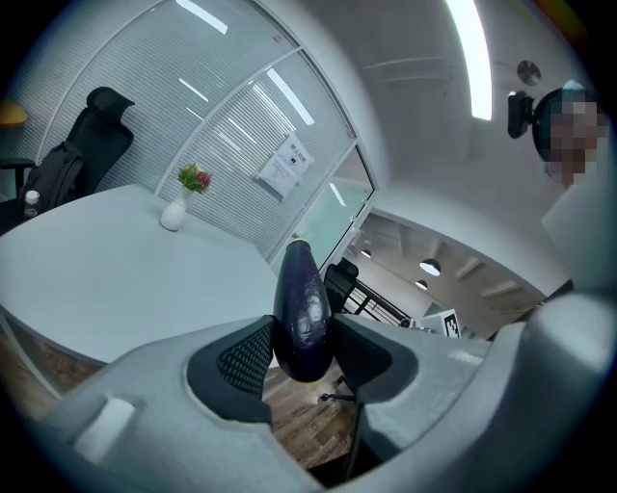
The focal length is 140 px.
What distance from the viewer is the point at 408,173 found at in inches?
82.76

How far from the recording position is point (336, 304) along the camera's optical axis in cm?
174.4

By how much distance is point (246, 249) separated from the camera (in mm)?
1026

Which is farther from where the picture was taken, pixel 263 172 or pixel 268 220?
pixel 268 220

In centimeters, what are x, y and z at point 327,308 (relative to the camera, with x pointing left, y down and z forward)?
(-1.6, 5.1, 11.0)

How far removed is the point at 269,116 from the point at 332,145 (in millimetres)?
715

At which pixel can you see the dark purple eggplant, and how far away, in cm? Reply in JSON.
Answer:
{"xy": [304, 313], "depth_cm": 10.3}

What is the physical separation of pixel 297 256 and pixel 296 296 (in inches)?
1.50

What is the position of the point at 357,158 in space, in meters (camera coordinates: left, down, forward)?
(-0.675, -1.163, 1.730)

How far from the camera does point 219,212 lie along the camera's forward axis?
1.006m

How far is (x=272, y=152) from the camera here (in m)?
1.050

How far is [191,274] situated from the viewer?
40.9 cm

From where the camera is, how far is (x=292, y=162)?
1177mm

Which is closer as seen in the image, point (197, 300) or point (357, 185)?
point (197, 300)

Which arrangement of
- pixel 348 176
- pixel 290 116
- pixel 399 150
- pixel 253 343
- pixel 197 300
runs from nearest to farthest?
pixel 253 343 < pixel 197 300 < pixel 290 116 < pixel 348 176 < pixel 399 150

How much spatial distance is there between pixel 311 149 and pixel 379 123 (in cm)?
128.1

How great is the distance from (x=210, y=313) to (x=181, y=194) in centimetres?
51.6

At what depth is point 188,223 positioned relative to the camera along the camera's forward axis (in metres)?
0.705
